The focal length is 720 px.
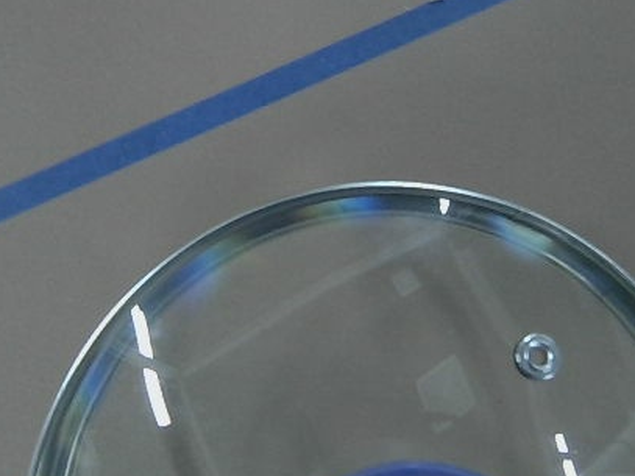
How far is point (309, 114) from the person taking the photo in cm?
23.9

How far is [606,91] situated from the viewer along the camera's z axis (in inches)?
9.40

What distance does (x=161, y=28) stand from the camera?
24.1 cm

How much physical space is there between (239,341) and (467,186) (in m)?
0.089

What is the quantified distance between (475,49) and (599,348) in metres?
0.106

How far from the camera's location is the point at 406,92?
0.239m

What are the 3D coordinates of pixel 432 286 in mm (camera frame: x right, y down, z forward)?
(37, 15, 229)

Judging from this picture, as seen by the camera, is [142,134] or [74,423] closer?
[74,423]

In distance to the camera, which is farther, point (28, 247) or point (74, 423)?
point (28, 247)

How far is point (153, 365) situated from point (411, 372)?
0.080 metres

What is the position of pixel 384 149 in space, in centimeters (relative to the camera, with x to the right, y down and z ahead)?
(2.2, -2.9, 23.8)

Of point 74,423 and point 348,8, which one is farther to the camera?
point 348,8

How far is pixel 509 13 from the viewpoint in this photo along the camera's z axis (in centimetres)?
24.1

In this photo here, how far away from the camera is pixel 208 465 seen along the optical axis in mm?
228

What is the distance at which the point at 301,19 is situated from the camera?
0.791 feet

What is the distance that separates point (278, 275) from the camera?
229mm

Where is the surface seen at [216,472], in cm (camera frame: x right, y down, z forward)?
(-3.1, 7.2, 22.8)

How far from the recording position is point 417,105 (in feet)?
0.783

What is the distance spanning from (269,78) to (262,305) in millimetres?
74

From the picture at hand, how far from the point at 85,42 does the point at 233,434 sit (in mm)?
135
